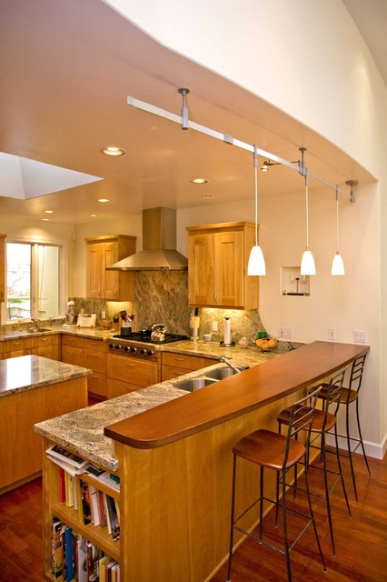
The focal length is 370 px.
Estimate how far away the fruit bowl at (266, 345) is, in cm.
408.2
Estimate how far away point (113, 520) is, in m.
1.84
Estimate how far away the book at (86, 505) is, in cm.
196.1
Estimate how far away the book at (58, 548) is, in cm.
203.5
